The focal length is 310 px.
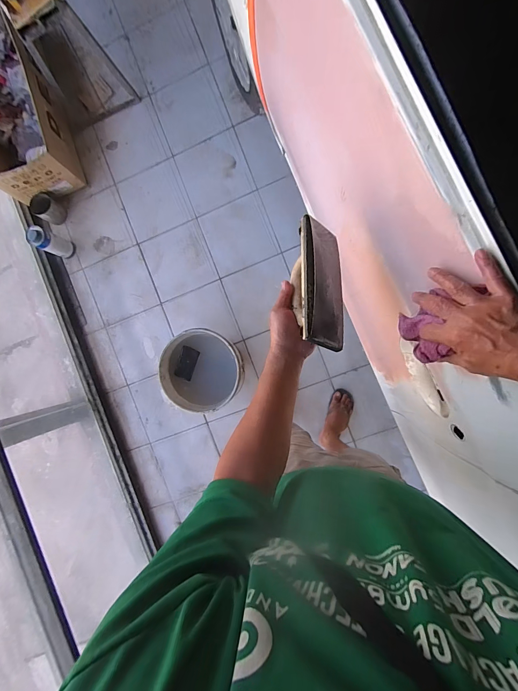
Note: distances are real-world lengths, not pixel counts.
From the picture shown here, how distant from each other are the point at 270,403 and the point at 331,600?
281 millimetres

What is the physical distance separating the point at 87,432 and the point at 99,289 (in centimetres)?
73.7

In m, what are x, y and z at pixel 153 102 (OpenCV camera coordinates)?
(-0.499, -1.133, 1.483)

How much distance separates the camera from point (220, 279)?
4.797 feet

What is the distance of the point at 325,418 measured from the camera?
1415 millimetres

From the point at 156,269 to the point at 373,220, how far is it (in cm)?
118.0

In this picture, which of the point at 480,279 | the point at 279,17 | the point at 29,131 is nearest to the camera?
the point at 480,279

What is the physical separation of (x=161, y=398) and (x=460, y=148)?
1423 millimetres

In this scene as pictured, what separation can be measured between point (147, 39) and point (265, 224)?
104.6 centimetres

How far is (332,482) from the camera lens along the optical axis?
39.2 centimetres

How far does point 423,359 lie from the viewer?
47.7 cm

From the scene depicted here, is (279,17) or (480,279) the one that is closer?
(480,279)

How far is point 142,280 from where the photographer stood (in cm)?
151.8

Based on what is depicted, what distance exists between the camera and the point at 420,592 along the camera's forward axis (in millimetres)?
222

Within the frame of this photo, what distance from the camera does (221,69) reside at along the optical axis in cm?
146.1

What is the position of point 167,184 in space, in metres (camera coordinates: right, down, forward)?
(-0.437, -0.757, 1.481)

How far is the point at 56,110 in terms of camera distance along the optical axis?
137.2 cm

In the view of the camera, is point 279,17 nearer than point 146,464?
Yes

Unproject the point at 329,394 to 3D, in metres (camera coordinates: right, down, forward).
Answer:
(0.320, 0.228, 1.426)

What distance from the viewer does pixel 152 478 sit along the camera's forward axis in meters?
1.54

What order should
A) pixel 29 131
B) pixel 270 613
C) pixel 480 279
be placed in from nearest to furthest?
pixel 270 613
pixel 480 279
pixel 29 131

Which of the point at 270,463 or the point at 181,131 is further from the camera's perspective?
the point at 181,131

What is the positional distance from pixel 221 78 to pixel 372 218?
138.8cm
